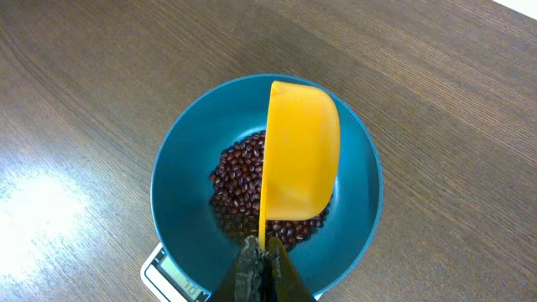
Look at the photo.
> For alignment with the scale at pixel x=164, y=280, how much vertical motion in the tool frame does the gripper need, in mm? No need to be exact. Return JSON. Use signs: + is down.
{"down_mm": 160}
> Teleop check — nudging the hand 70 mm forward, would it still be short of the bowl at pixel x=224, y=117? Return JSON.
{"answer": true}
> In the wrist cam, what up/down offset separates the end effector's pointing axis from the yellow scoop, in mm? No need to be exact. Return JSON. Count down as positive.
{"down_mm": -26}
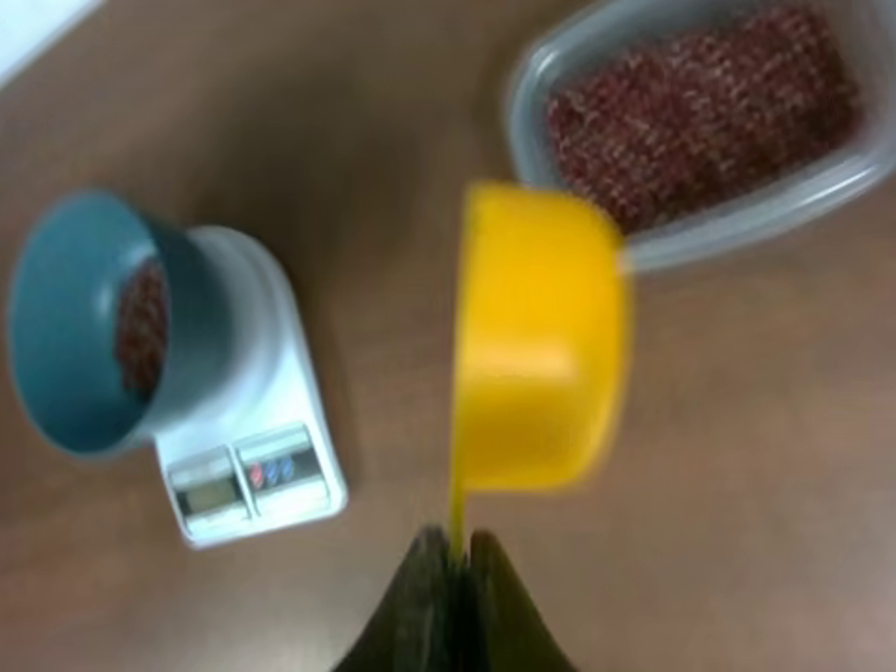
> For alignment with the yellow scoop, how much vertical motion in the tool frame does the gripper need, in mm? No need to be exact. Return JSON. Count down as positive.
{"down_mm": -33}
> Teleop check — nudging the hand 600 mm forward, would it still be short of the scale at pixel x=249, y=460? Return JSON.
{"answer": false}
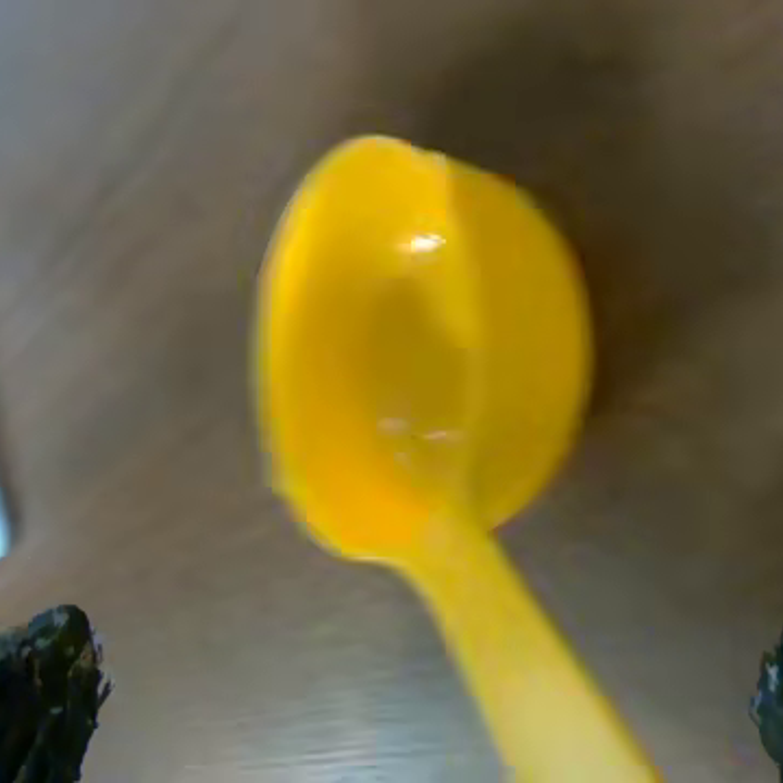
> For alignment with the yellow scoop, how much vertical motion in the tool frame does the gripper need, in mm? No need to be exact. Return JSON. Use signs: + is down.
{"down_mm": -27}
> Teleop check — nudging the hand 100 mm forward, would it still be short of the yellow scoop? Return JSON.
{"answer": false}
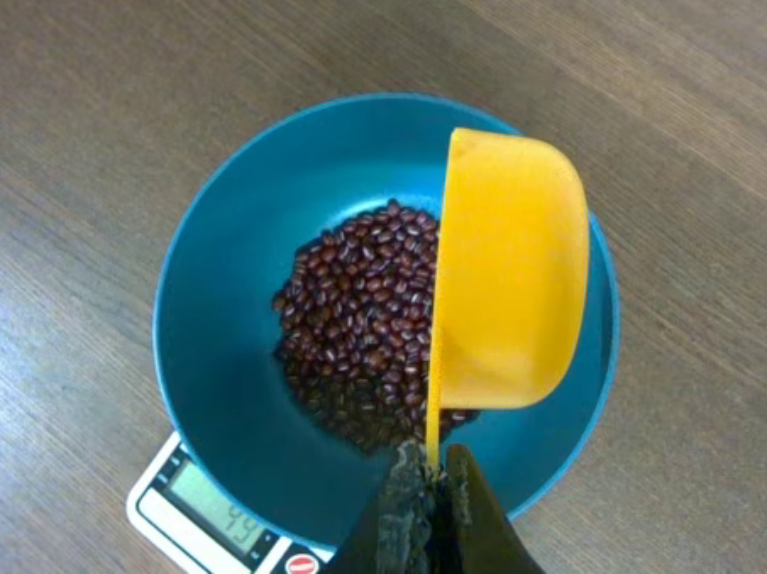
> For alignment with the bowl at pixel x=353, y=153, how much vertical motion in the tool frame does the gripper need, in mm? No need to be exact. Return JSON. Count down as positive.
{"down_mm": -17}
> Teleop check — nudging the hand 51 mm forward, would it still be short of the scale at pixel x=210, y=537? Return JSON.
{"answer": true}
